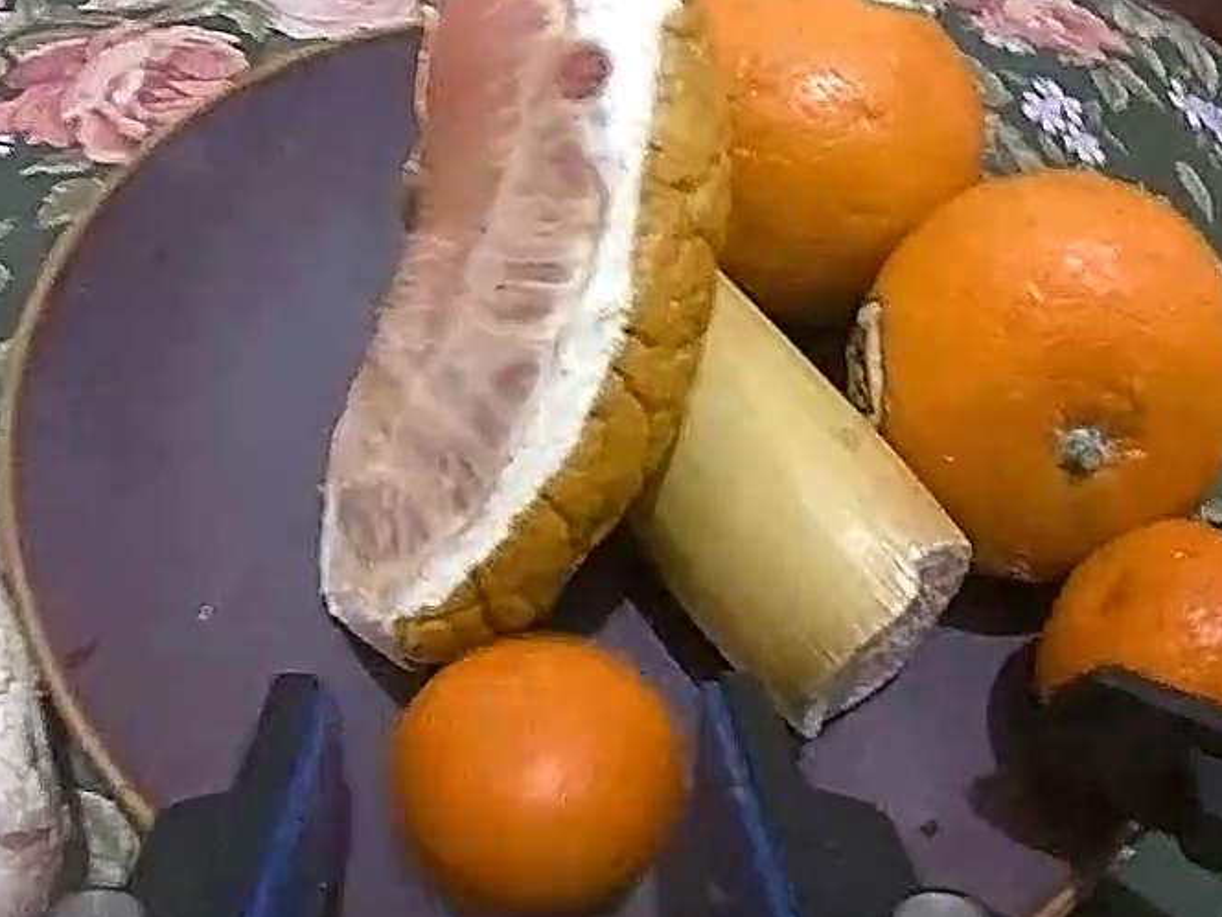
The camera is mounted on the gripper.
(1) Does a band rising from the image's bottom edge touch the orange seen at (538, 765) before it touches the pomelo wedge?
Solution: yes
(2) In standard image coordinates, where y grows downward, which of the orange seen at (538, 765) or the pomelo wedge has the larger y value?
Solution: the orange
